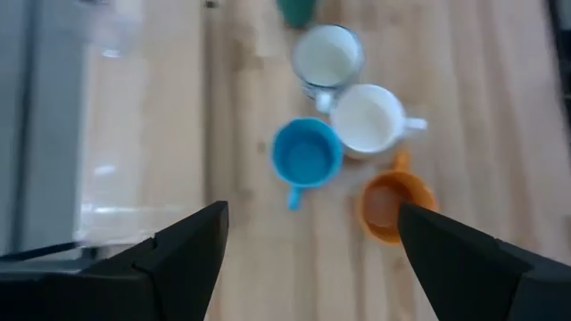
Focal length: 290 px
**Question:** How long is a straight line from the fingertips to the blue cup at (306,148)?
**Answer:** 33.5 centimetres

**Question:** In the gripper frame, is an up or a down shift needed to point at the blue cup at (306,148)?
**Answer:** Down

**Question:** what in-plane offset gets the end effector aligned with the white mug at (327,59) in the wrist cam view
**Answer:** Right 4.0 centimetres, then up 5.4 centimetres

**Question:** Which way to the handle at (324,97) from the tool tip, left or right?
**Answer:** Right

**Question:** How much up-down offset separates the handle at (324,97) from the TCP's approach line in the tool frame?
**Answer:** Up 1.0 centimetres

